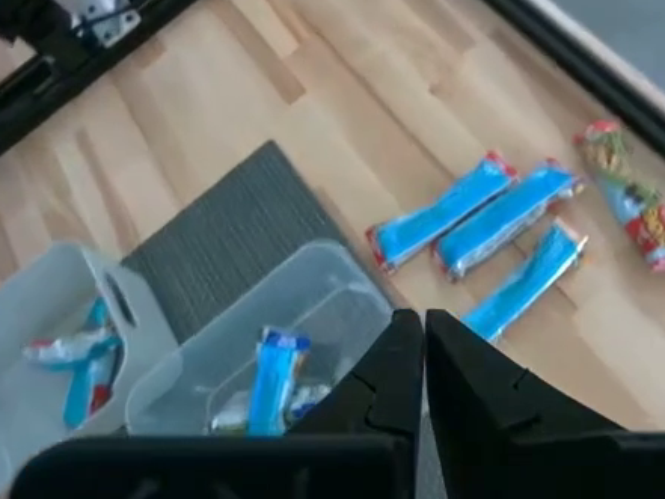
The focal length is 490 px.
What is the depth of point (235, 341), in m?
0.386
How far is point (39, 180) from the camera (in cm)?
53.9
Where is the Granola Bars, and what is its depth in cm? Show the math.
Position in the image: (486, 219)
Endpoints: (442, 264), (569, 171)
Size in the image = √((569 - 442)² + (264 - 171)²) = 157 px
True size ≈ 11.9 cm
Distance = focal length × true size / size in the image = 490 × 11.9 / 157 = 37.1 cm
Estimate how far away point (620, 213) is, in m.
0.367
